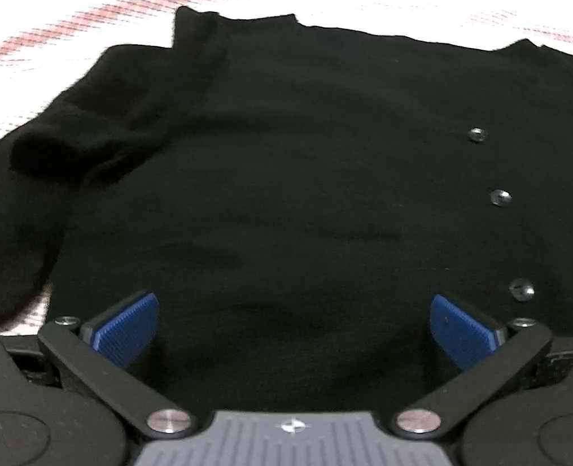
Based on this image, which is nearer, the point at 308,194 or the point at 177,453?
the point at 177,453

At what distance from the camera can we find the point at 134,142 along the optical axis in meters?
0.228

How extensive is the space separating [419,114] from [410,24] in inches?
6.29

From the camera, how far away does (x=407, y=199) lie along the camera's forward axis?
211mm

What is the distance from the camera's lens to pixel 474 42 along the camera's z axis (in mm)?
336

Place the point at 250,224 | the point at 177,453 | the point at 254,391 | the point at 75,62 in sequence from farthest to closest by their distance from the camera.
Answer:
the point at 75,62 > the point at 250,224 > the point at 254,391 > the point at 177,453

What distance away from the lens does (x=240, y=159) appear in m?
0.232

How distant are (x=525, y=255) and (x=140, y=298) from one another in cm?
17.5

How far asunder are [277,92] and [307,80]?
26 mm

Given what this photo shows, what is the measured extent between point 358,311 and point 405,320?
0.066 feet

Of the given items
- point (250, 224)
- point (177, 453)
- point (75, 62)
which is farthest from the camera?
point (75, 62)

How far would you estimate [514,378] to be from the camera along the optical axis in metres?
0.074

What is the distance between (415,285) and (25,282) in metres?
0.186

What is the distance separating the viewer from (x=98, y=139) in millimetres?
213

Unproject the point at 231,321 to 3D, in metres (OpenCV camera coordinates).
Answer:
(-0.023, 0.037, 0.172)

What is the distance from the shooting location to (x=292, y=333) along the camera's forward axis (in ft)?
0.553

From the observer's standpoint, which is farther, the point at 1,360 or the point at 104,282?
the point at 104,282

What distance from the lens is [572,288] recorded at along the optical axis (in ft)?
0.562

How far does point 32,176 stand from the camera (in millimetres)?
191

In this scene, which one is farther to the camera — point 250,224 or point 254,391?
point 250,224

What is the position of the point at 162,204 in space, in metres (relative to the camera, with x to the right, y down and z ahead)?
(-0.064, -0.014, 0.210)

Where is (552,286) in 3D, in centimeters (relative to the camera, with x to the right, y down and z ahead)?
(12.8, 2.8, 17.3)

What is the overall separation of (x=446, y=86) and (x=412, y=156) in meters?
0.090
